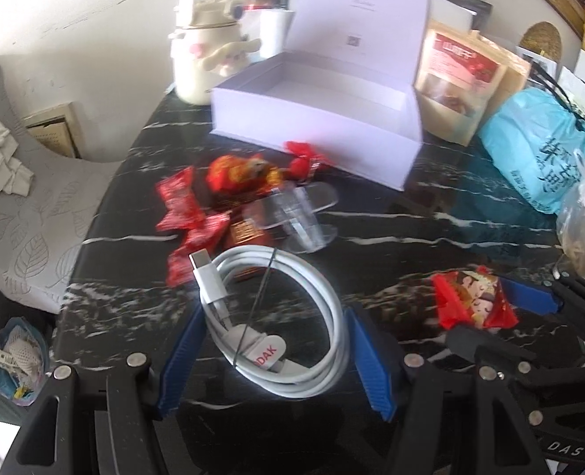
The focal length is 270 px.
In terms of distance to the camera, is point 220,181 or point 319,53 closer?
point 220,181

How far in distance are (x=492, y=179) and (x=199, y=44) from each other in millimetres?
444

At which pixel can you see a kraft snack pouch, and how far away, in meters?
(457, 73), 0.289 meters

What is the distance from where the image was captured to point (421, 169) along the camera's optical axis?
30.0 cm

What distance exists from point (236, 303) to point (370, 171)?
0.185 m

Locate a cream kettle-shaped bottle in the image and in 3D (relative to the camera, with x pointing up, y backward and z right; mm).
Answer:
(202,51), at (224, -256, -105)

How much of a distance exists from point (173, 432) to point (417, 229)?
249 millimetres

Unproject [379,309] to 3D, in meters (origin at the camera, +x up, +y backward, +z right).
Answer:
(-0.051, -0.181, 0.062)

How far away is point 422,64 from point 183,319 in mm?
450

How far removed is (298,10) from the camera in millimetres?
350

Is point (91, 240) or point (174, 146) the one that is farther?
point (174, 146)

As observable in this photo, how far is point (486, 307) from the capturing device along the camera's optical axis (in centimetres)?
11.7

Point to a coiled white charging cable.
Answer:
(285, 324)

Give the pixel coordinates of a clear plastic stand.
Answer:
(294, 214)

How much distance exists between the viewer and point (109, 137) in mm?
675

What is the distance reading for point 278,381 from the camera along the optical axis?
0.097 metres

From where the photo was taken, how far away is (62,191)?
0.553m

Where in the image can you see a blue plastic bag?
(541, 148)

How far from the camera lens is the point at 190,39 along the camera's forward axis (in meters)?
0.248

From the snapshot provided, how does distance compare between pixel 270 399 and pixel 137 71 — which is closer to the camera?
pixel 270 399

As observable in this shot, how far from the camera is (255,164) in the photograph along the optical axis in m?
0.207

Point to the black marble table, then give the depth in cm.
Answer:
(440, 223), 24.5 cm

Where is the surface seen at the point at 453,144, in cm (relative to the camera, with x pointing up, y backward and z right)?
(14.9, -36.6, 26.4)
